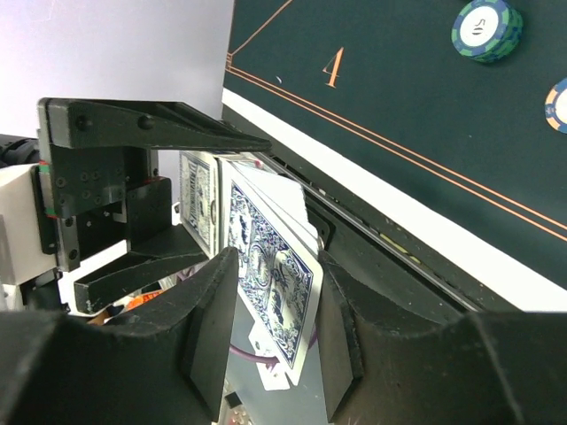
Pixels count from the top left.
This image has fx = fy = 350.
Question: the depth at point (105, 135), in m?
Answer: 0.176 meters

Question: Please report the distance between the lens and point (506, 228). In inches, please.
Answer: 11.0 inches

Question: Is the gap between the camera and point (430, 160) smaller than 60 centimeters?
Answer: yes

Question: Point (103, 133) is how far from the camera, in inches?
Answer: 6.9 inches

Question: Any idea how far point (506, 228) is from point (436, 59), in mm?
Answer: 158 millimeters

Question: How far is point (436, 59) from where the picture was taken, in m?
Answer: 0.308 meters

